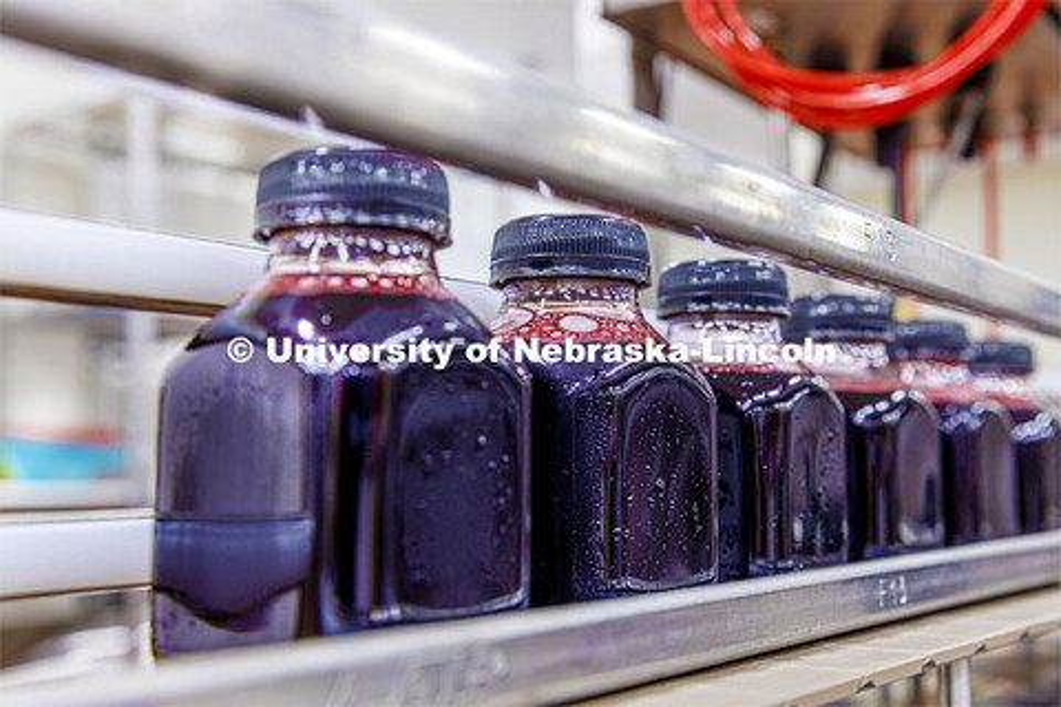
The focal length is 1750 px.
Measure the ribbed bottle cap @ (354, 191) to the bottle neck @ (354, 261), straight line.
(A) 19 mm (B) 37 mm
A
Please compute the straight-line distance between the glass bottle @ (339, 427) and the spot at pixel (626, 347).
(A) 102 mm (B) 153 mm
A
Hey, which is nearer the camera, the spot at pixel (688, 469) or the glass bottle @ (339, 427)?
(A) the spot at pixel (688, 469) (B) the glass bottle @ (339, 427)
B
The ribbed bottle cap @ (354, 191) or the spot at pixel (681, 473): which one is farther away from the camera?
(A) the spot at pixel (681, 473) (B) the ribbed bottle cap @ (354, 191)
A
